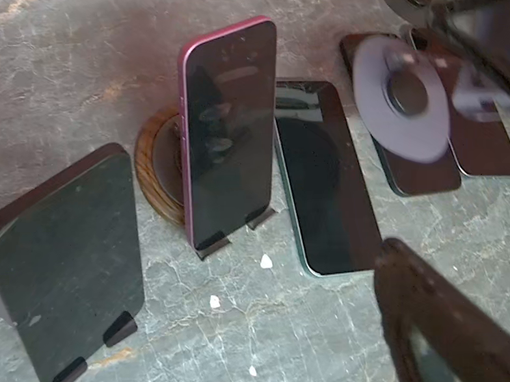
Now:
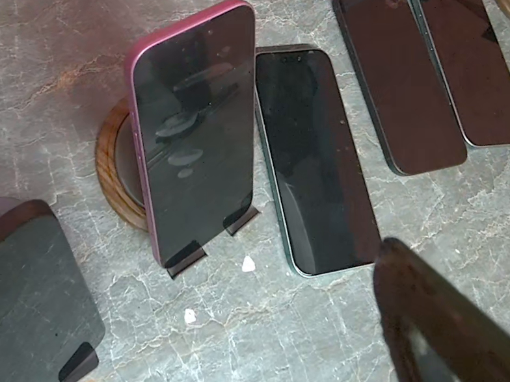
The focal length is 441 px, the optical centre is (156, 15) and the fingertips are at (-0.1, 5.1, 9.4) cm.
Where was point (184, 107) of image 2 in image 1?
[221, 99]
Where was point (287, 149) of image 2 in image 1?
[300, 166]
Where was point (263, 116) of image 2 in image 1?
[279, 135]
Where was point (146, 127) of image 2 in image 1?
[191, 110]
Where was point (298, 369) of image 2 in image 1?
[311, 359]
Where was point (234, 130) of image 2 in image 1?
[258, 133]
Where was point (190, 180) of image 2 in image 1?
[222, 168]
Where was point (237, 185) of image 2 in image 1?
[257, 187]
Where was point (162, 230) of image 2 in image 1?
[195, 212]
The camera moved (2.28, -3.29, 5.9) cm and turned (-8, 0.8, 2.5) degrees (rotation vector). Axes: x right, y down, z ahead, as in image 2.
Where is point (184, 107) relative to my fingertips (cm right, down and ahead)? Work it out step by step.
In image 1: (221, 99)
Lens distortion: small
Without the rotation = (221, 99) rotated by (8, -0.8, -2.5) degrees = (216, 34)
Parallax in y = 34 - 107 = -73 px
Pixels from centre = 34 - 15 = 19 px
Depth = (focal length * move down - pixels from centre * move ahead) / parallax = (441 * (-3.29) - 19 * 5.9) / (-73) = (-1450.89 - 112.1) / (-73) = -1562.99 / (-73) = 21.4 cm
Right of the camera ~ 1.3 cm
Down from the camera ~ 4.2 cm
From the fingertips = (right, down, depth) - fingertips = (1.3, 4.2, 21.4) - (-0.1, 5.1, 9.4) = (1.4, -0.9, 12.0) cm
Would the fingertips close on that exact spot? no
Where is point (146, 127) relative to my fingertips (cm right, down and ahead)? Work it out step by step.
In image 1: (191, 110)
Lens distortion: small
Without the rotation = (191, 110) rotated by (8, -0.8, -2.5) degrees = (187, 46)
Parallax in y = 46 - 127 = -81 px
Pixels from centre = 46 - 15 = 31 px
Depth = (focal length * move down - pixels from centre * move ahead) / parallax = (441 * (-3.29) - 31 * 5.9) / (-81) = (-1450.89 - 182.9) / (-81) = -1633.79 / (-81) = 20.2 cm
Right of the camera ~ -0.5 cm
Down from the camera ~ 4.7 cm
From the fingertips = (right, down, depth) - fingertips = (-0.5, 4.7, 20.2) - (-0.1, 5.1, 9.4) = (-0.4, -0.4, 10.8) cm
Would the fingertips close on that exact spot? no
